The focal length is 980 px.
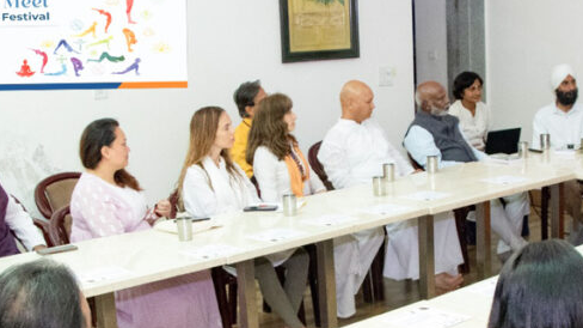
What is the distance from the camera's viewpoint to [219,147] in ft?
16.4

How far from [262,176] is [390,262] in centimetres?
107

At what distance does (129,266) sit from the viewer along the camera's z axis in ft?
13.0

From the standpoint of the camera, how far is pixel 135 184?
4793 millimetres

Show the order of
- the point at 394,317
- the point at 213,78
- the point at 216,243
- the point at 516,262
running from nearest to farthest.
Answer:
the point at 516,262, the point at 394,317, the point at 216,243, the point at 213,78

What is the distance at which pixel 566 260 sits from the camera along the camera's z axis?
1824 millimetres

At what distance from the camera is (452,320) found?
305 cm

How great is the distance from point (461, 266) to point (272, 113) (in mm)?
1773

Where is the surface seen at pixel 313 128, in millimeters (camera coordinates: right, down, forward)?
(168, -261, 7385)

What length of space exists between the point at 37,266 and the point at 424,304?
1610 millimetres

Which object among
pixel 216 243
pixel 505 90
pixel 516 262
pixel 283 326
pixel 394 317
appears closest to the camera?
pixel 516 262

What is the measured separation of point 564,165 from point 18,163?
3.30 meters

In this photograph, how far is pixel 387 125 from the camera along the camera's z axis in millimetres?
7893

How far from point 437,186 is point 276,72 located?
6.94 feet

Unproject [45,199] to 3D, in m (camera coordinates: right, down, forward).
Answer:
(-1.39, 0.21, 5.73)

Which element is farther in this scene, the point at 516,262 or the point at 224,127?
the point at 224,127

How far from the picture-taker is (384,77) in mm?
7833

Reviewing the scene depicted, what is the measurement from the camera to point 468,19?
875 centimetres

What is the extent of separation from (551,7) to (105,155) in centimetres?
482

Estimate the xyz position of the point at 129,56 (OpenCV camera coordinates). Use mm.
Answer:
(-1027, -677, 6472)

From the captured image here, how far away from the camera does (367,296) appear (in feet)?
19.0

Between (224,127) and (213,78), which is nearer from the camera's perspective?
(224,127)

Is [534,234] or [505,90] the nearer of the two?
[534,234]
